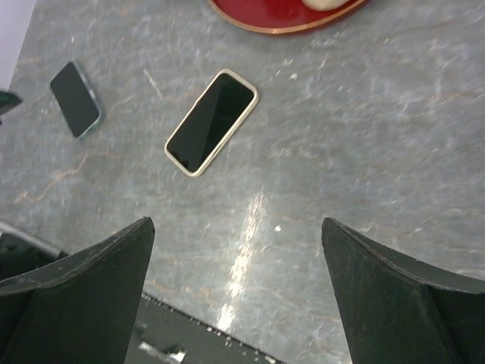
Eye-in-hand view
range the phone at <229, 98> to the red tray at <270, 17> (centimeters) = 13
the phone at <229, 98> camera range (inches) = 16
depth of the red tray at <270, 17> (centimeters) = 41
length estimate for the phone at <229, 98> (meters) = 0.15
